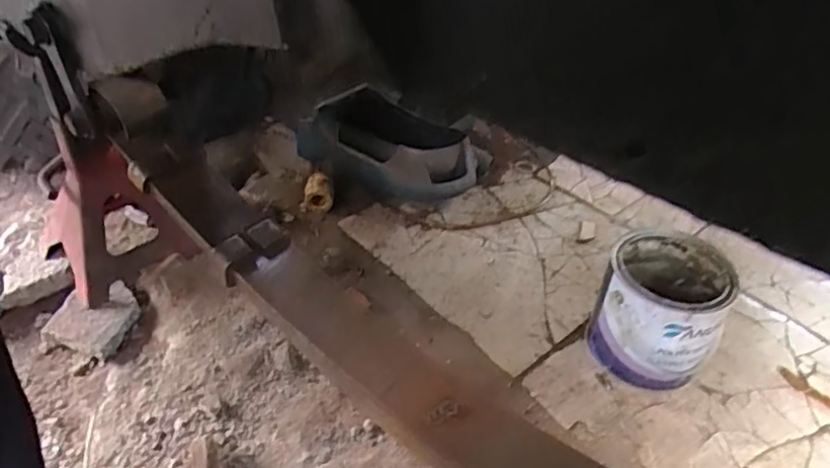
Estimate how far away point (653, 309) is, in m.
0.705
